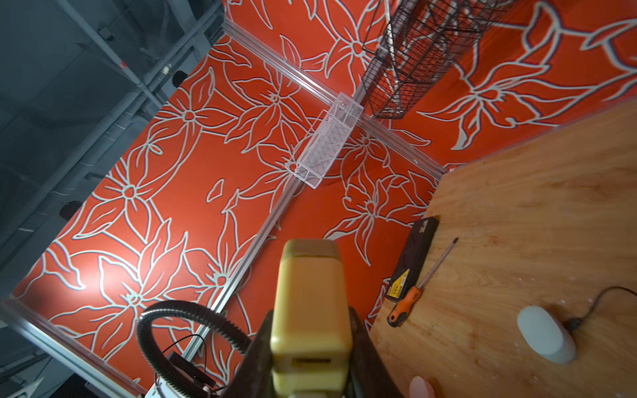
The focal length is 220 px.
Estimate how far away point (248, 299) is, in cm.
68.6
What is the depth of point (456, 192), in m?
0.66
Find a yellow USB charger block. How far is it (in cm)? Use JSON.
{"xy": [310, 340], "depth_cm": 6.5}
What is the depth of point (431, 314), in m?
0.49
